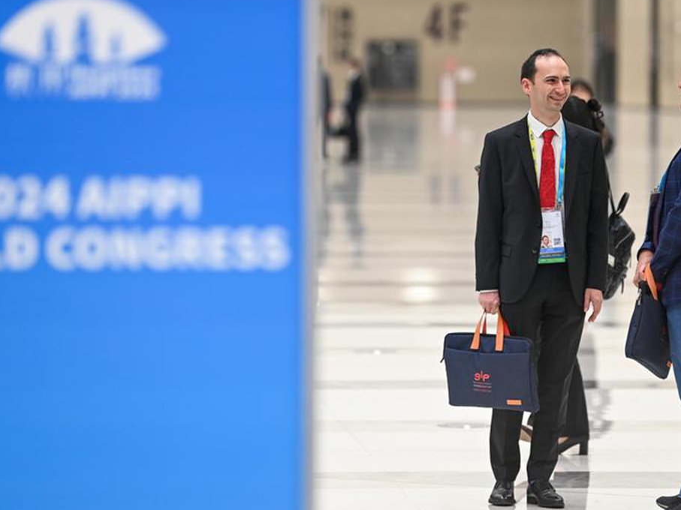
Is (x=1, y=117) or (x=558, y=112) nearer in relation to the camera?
(x=1, y=117)

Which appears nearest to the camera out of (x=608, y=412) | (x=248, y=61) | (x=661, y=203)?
(x=248, y=61)

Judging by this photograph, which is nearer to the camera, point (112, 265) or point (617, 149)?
point (112, 265)

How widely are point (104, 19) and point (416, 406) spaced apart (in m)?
11.0

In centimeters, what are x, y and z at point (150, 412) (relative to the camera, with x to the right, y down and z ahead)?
(-31, 26, 482)

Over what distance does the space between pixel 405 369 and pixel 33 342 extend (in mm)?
12880

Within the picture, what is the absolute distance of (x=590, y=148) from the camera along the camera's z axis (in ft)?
35.8

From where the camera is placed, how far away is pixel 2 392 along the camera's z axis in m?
4.79

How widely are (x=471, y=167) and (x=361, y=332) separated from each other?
28.6 metres

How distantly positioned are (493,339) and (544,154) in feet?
2.33

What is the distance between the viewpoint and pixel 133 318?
15.7 feet

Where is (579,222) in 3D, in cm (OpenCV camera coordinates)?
(88, -12, 1083)

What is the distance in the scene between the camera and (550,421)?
37.1 ft

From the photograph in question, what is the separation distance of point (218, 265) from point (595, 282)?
247 inches

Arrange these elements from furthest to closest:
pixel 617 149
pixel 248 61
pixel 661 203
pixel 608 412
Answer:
pixel 617 149, pixel 608 412, pixel 661 203, pixel 248 61

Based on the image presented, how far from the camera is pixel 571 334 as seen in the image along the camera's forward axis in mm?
11093

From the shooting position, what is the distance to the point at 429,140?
6583 cm

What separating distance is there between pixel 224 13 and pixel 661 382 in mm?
12624

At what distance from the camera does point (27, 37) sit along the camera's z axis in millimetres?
4657

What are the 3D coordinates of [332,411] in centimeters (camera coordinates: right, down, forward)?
(-4, 81, 1528)

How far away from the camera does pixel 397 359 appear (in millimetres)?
18268

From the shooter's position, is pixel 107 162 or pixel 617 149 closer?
pixel 107 162

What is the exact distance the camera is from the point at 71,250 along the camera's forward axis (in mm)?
4700
